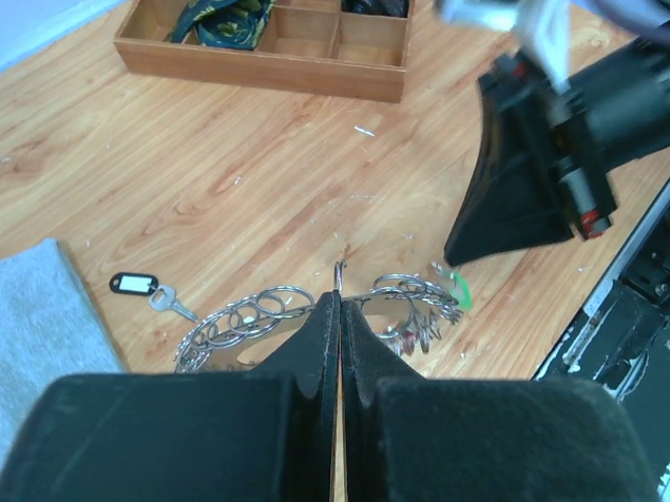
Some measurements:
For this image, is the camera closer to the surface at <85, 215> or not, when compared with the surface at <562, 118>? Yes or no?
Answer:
no
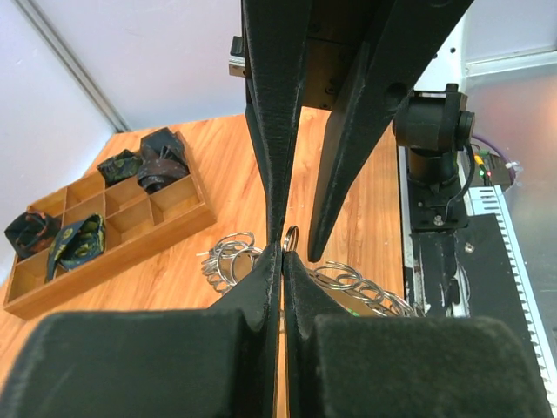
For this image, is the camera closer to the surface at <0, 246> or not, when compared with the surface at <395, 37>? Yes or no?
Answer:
no
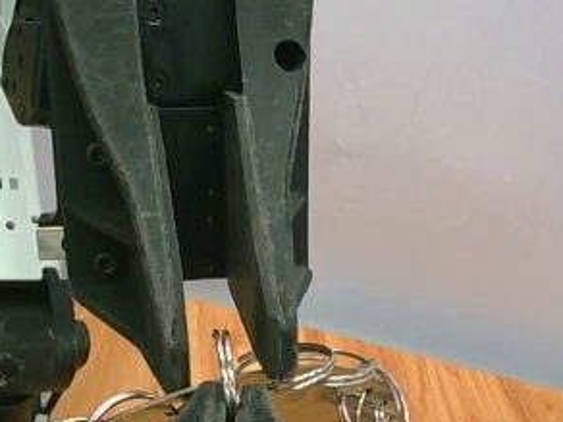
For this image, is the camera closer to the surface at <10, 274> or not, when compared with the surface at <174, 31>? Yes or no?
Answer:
no
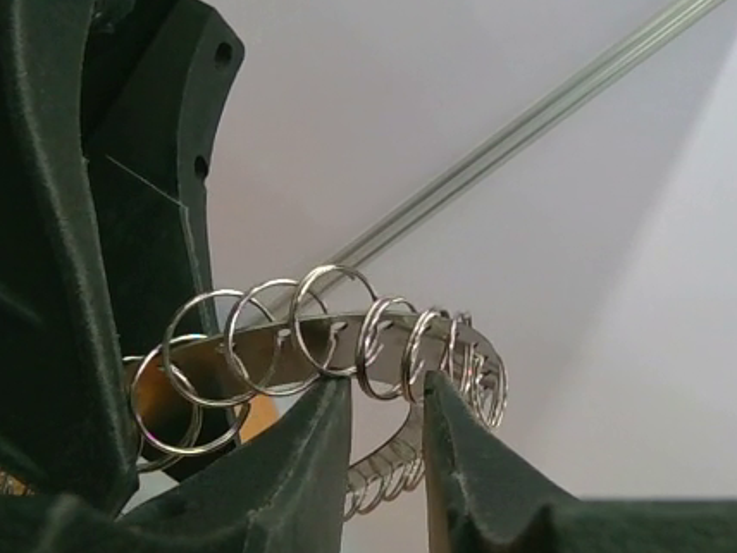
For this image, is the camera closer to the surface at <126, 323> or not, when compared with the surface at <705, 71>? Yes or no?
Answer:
yes
